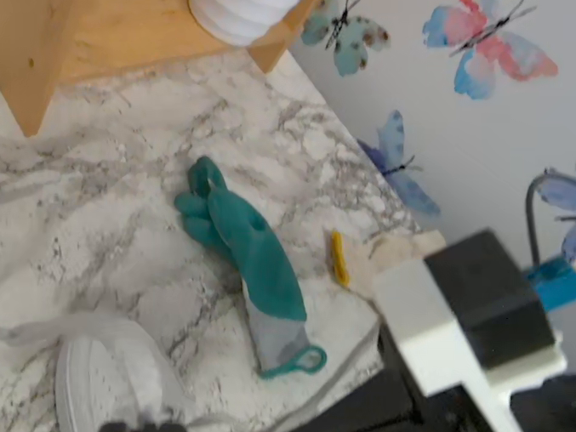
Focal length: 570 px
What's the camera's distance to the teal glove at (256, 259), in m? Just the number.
0.550
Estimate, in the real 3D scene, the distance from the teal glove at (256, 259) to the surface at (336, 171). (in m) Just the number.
0.226
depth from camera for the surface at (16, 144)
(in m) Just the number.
0.486
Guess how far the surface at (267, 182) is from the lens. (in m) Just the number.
0.661
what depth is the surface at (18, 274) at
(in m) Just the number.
0.434
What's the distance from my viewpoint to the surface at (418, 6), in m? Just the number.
0.773
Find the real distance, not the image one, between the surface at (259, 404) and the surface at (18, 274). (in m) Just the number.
0.227
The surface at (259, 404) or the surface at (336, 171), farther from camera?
surface at (336, 171)
